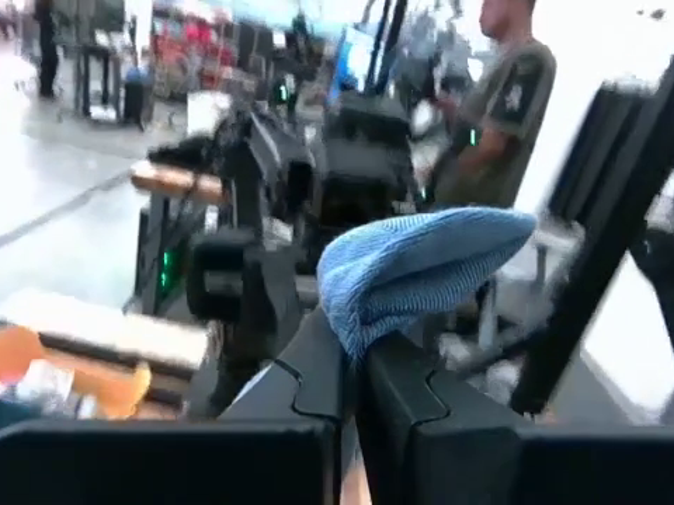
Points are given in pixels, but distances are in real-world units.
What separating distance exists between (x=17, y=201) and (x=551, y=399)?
3.405 meters

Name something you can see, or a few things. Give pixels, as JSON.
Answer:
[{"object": "person", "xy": [510, 84]}]

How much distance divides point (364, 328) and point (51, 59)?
5542mm

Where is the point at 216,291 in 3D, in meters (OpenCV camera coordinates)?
(-0.075, 0.024, 0.278)

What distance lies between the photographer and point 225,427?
0.035 metres

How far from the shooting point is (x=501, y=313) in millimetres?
1741

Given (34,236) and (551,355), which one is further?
(34,236)

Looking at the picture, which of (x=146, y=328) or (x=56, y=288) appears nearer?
(x=146, y=328)

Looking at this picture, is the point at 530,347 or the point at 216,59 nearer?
the point at 530,347

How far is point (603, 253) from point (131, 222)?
309.9 centimetres

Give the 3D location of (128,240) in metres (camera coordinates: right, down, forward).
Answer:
(-1.329, -0.076, 2.796)

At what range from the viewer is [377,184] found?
11.07 inches

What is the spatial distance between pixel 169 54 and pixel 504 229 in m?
4.911

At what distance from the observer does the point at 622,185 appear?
0.471 metres

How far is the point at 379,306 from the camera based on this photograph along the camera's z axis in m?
0.093

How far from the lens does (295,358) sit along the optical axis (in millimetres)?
76

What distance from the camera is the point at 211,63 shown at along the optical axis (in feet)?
14.023

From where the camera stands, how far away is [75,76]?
441.9 centimetres
